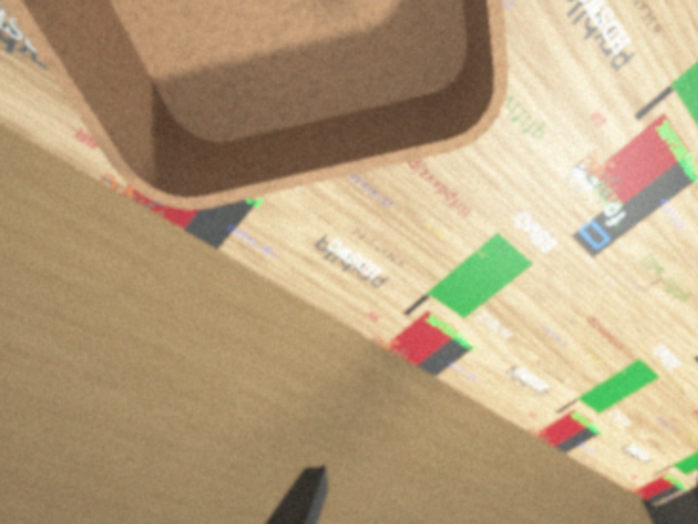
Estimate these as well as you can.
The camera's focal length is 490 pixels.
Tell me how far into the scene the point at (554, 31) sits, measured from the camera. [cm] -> 21.1 centimetres
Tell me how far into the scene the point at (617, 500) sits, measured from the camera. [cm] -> 167.9 centimetres
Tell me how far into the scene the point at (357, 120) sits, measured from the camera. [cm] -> 22.2 centimetres
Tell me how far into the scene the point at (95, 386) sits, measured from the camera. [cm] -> 127.3 centimetres
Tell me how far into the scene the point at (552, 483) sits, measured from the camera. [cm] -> 159.2 centimetres
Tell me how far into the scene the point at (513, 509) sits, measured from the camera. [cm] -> 169.3 centimetres
